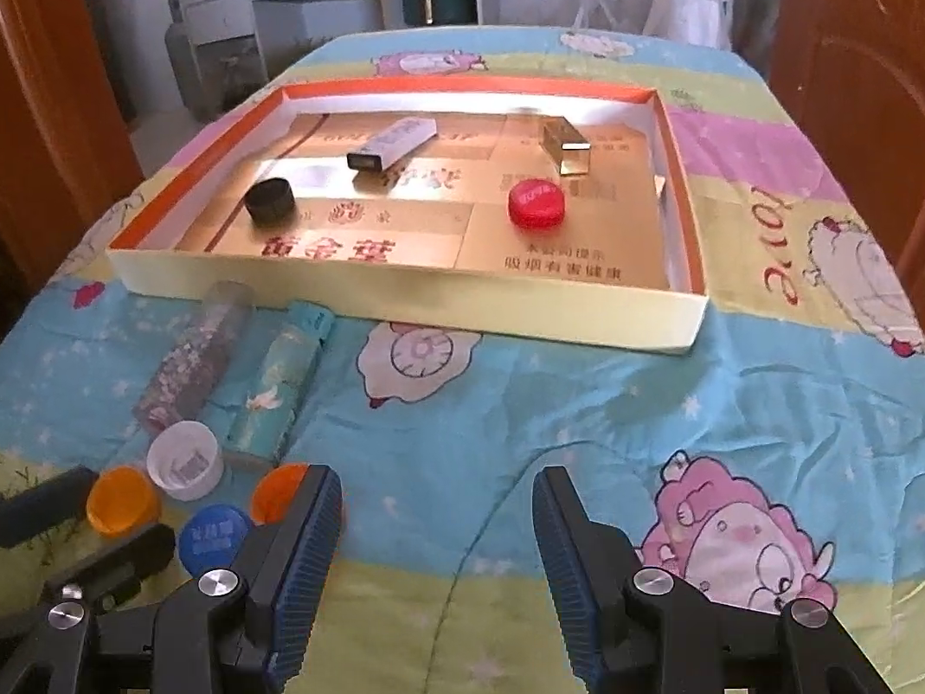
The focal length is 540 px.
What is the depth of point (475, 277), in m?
0.205
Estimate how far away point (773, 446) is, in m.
0.172
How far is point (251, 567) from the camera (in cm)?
8.1
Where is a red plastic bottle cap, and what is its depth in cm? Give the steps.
Position in the image: (535, 202)
Edge pixels: (508, 204), (565, 204)
Apparent size = 565 - 508 = 57 px
True size ≈ 2.9 cm
Distance = focal length · true size / apparent size = 540 · 2.9 / 57 = 27.5 cm
